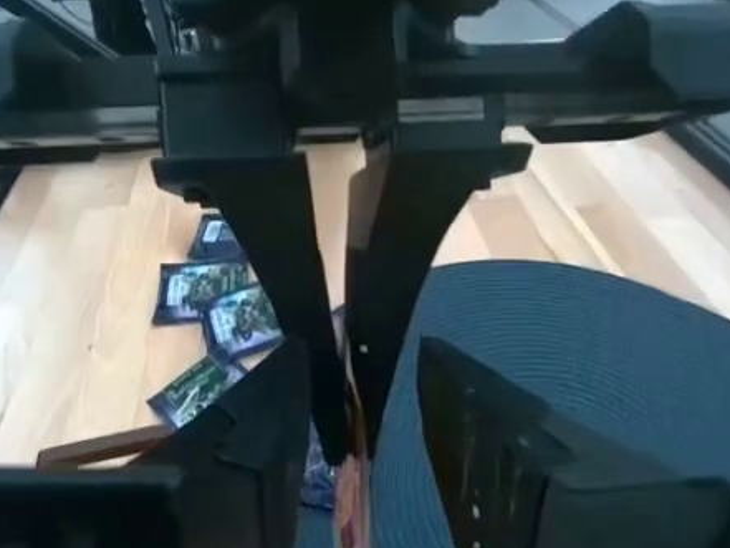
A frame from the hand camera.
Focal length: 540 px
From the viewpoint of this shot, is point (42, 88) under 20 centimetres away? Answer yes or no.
Yes.

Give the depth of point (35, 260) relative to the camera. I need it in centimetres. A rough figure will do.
47 centimetres.

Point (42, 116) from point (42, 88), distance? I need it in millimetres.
6 millimetres.

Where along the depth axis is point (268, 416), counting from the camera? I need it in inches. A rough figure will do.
3 inches.

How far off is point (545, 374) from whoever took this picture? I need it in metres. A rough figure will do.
0.37 metres.

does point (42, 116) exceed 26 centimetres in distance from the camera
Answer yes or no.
No.

